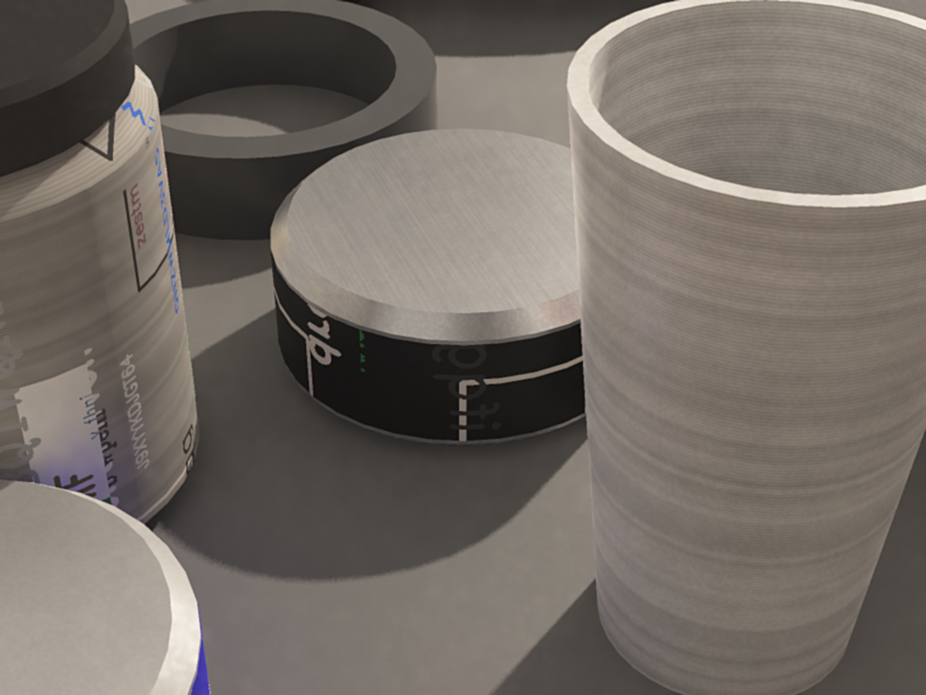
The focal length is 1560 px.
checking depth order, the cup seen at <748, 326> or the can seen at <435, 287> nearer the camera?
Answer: cup
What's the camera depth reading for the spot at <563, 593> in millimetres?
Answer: 300
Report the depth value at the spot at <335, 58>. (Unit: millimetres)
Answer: 460
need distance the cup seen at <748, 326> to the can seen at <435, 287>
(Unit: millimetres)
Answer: 112
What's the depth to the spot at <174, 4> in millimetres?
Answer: 517
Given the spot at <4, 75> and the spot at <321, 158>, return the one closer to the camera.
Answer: spot at <4, 75>
